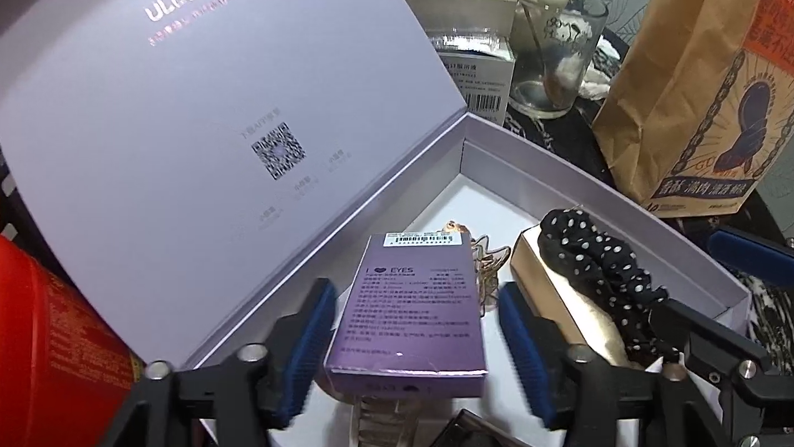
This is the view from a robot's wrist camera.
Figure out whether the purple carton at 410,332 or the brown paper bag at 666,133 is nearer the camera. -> The purple carton
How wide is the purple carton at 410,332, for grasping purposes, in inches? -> Approx. 1.9 in
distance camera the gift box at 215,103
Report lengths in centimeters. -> Approx. 12.3 cm
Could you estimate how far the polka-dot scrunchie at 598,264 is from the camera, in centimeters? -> Approx. 14.2 cm
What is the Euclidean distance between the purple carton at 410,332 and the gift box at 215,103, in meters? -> Approx. 0.118 m
